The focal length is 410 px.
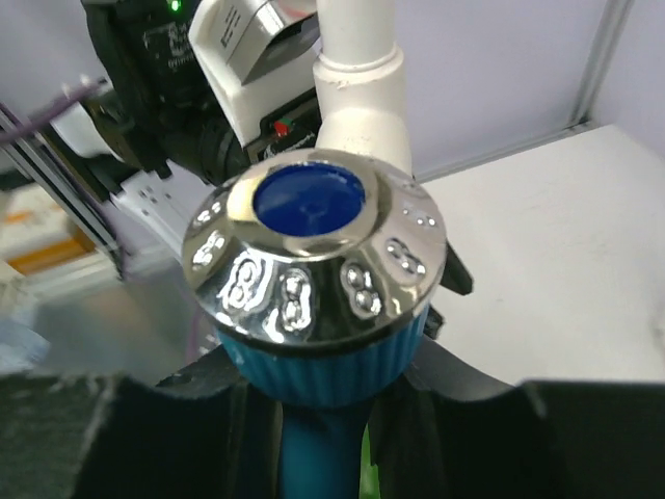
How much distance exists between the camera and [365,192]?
7.4 cm

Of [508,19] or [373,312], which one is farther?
[508,19]

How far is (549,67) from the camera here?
750mm

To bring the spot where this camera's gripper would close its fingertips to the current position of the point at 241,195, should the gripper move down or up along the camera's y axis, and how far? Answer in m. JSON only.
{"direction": "up", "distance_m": 0.028}

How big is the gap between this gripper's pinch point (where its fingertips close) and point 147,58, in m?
0.14

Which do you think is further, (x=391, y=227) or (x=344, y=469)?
(x=344, y=469)

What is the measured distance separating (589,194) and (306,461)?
0.79 metres

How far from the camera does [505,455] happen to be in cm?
3.4

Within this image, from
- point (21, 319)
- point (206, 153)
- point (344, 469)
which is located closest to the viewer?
point (344, 469)

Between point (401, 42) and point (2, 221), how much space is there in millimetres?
1175

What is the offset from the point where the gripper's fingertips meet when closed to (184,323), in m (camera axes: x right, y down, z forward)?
(-0.248, 0.098, 0.526)

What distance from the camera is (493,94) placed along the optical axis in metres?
0.75

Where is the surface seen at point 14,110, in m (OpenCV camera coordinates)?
(-0.439, -0.198, 0.551)

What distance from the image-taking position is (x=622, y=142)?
782 millimetres

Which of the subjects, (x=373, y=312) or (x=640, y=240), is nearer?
(x=373, y=312)

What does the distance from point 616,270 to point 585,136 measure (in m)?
0.34

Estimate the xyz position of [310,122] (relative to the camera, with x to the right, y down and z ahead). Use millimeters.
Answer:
(-10, -57, 173)

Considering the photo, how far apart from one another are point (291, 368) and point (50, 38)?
63.1 cm

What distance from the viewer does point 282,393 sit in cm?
7.3

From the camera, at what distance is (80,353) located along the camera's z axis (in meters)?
0.67

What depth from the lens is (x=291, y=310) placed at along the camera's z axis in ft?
0.21

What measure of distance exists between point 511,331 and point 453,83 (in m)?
0.43

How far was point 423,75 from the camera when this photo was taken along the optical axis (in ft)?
2.21

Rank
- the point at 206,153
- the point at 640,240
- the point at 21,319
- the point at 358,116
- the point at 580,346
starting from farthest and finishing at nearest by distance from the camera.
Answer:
the point at 21,319 → the point at 640,240 → the point at 580,346 → the point at 206,153 → the point at 358,116

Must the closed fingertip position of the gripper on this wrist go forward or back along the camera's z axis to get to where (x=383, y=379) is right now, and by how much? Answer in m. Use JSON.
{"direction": "back", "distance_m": 0.076}

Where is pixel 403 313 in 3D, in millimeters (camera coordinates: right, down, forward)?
(11, 9, 64)

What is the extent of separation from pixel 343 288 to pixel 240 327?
17mm
